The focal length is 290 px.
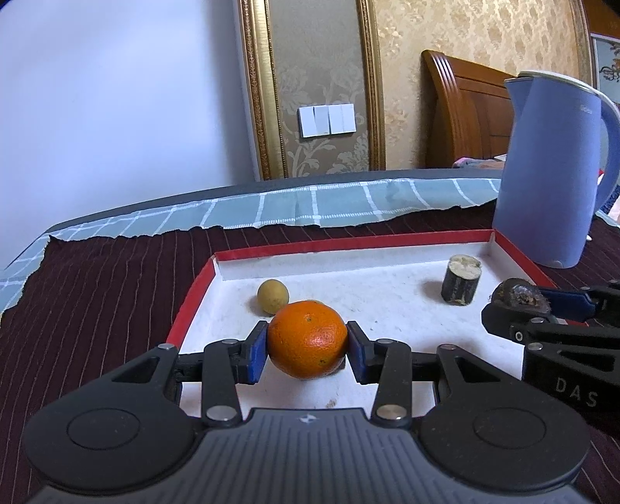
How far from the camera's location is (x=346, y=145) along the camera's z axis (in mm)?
842

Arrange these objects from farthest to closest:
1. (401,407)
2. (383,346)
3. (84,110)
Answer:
(84,110), (383,346), (401,407)

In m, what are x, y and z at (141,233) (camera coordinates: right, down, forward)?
(-0.289, -0.042, 0.446)

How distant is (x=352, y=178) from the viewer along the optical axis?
1.789 ft

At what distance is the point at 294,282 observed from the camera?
0.29 metres

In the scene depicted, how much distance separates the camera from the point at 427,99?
901 millimetres

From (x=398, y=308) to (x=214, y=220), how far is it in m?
0.33

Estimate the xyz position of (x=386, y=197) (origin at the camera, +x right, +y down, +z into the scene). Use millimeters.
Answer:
(134, -102, 469)

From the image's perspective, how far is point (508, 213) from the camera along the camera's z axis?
30.4 cm

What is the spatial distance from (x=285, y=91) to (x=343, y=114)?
0.19 meters

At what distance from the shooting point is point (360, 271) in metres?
0.29

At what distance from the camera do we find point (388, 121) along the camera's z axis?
0.90 m

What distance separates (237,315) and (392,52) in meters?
0.98

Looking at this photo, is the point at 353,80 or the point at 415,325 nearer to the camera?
the point at 415,325

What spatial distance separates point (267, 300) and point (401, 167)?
929 mm

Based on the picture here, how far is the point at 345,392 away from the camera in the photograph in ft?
0.59

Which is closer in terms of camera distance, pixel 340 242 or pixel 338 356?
pixel 338 356

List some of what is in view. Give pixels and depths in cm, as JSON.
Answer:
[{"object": "dark striped cloth", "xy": [97, 295], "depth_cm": 29.8}, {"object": "white switch panel", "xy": [324, 121], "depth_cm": 77.6}, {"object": "wooden headboard", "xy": [465, 113], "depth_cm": 85.6}, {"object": "orange", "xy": [307, 338], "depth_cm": 12.9}]
